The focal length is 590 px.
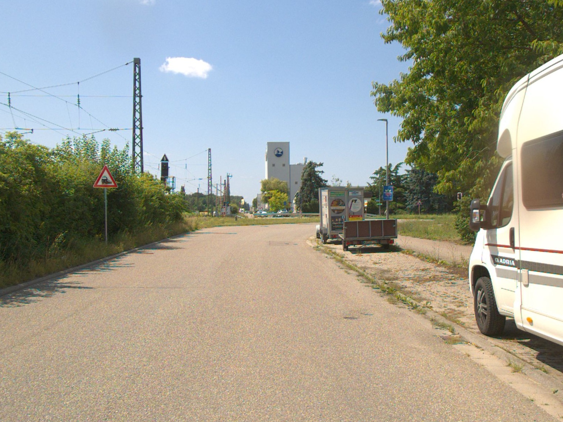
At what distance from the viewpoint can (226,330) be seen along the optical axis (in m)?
7.48

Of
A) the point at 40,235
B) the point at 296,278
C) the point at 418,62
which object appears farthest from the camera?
the point at 40,235

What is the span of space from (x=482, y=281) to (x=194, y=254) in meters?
13.5

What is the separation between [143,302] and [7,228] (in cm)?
464

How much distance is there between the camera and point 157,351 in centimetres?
637

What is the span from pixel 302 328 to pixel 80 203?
41.9 ft

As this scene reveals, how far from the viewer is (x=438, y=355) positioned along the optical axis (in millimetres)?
6175

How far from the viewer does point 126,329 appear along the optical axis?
7.51 metres

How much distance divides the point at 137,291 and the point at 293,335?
4.59 meters

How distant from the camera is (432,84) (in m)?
12.1

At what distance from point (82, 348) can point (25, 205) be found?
8326 mm

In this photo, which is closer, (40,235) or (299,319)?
(299,319)

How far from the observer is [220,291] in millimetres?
11067

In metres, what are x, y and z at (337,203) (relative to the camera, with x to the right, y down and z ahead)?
(2.48, -0.31, 26.55)

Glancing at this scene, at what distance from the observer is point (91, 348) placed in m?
6.44

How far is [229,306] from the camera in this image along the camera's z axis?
9.31 meters

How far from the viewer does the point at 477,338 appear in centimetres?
719

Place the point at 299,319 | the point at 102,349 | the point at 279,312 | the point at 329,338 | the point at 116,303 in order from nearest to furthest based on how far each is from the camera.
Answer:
the point at 102,349
the point at 329,338
the point at 299,319
the point at 279,312
the point at 116,303

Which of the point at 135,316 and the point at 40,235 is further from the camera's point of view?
the point at 40,235

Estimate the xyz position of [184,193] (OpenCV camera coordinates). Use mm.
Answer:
(-6007, -1039, 36783)

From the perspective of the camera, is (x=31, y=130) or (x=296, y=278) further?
(x=31, y=130)

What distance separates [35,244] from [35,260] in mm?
480

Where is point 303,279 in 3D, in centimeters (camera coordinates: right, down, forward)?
(49, 143, 1308)
